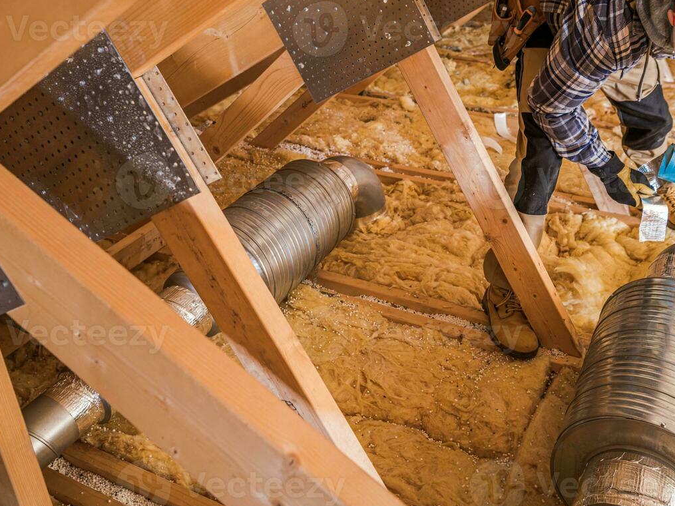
Find the depth of the yellow work glove located at <623, 182>. Use m. Number only.
1.56
Which object, the perforated metal gusset plate located at <90, 144> or the tool pouch, has more distance to the camera?
tool pouch
In three-dimensional space, how far apart are the tool pouch located at <514, 15> and the tan work boot located at <508, 323>, in m? Number only.
0.73
am i right that the tan work boot located at <508, 323> is further from camera than pixel <86, 94>
Answer yes or no.
Yes.
pixel <360, 49> further from lens than pixel <56, 97>
Answer yes or no.
Yes.
How far from the camera would you say pixel <182, 413> is, in m? Number only.
0.81
